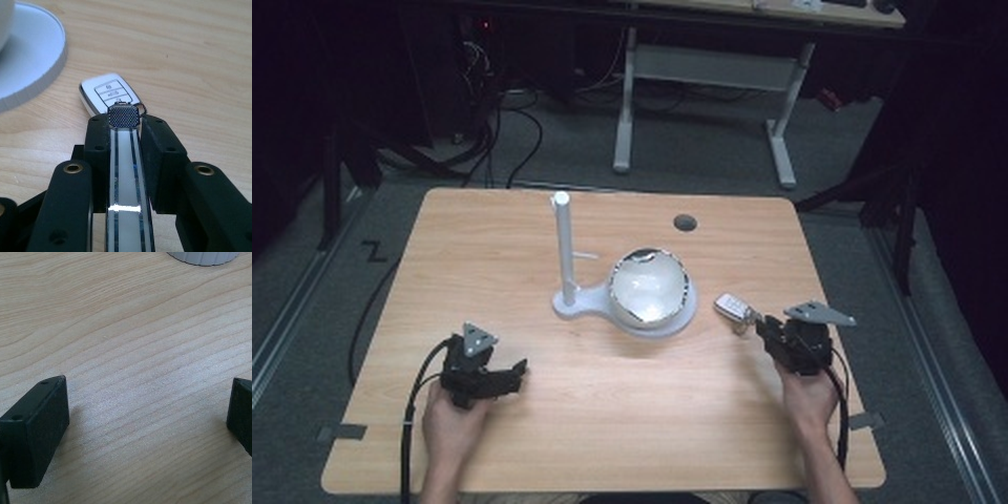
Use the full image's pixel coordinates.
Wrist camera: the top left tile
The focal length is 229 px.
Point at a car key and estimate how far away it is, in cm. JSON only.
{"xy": [110, 94], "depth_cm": 18.5}
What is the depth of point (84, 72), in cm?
22.3
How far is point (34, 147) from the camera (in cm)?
17.5
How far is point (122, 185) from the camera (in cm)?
8.2
